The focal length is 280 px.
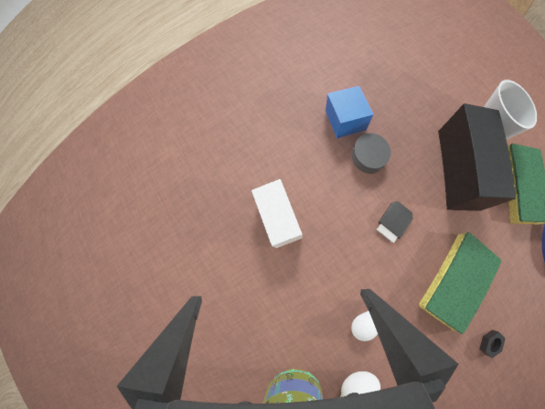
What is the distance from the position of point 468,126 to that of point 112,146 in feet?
1.606

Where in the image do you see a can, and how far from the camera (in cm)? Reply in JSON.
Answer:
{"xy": [293, 387], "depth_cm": 23.8}

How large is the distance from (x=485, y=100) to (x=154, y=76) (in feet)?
1.785

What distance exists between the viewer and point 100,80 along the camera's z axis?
1.302 meters

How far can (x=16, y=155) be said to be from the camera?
1305 millimetres

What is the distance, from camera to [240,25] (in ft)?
1.314

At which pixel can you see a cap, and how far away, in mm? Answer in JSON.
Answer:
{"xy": [370, 153], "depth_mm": 311}

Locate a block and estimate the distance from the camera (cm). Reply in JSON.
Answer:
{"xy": [277, 214], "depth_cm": 28.0}

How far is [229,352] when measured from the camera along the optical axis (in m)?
0.305

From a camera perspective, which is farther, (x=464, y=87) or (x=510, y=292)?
(x=464, y=87)

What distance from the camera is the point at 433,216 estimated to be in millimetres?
309

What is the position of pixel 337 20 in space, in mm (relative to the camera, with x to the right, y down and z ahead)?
(111, -305, 383)

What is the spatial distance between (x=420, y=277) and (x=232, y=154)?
0.284 m

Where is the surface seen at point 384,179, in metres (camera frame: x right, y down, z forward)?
(0.140, -0.030, 0.326)

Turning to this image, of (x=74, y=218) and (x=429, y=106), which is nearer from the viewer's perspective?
(x=429, y=106)

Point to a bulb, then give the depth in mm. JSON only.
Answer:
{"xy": [364, 328], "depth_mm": 266}

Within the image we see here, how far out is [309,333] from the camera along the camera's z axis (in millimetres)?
300

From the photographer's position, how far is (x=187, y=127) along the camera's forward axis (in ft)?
1.212

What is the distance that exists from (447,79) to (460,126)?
0.455ft

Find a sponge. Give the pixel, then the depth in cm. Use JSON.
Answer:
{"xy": [461, 283], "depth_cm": 26.5}

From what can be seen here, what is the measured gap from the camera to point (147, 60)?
1278 millimetres

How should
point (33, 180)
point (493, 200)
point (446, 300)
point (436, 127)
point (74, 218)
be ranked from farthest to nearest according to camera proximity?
point (33, 180) → point (74, 218) → point (436, 127) → point (446, 300) → point (493, 200)

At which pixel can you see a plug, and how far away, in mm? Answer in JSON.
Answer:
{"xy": [395, 221], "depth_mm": 307}
